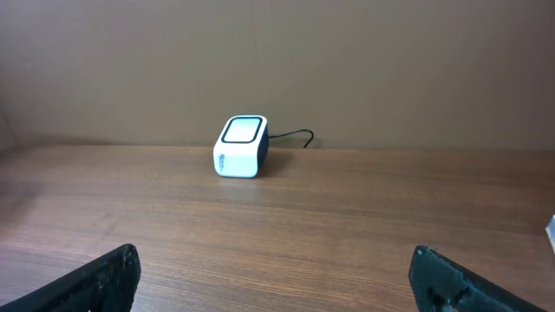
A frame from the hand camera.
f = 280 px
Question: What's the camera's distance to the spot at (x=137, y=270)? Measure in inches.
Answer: about 3.7 in

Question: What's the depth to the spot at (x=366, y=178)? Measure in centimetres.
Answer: about 49.7 cm

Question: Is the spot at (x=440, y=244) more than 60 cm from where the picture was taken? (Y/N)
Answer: N

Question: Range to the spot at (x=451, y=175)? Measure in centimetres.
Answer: about 47.7 cm

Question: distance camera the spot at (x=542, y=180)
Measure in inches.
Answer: about 17.3 in

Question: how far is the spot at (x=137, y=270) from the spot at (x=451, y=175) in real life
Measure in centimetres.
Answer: about 51.7 cm

